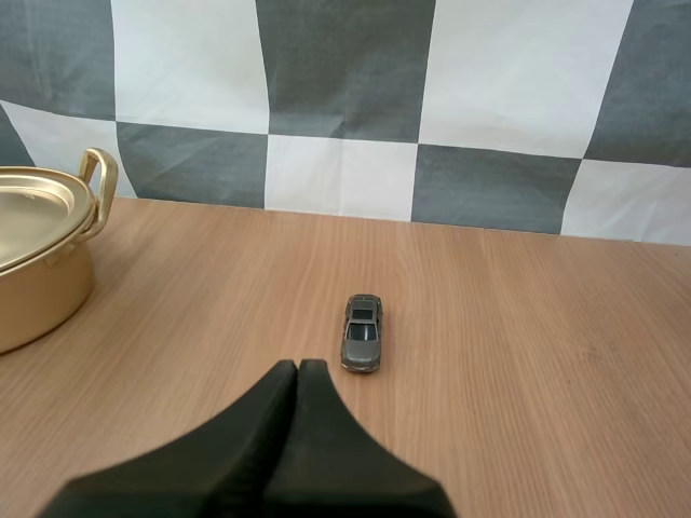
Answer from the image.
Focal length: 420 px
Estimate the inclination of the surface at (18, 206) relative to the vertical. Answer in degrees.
82
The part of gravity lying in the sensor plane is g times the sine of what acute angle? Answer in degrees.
55
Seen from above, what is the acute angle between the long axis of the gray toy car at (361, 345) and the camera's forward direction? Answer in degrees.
4
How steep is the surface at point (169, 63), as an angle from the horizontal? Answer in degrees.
83
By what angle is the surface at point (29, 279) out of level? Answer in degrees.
76
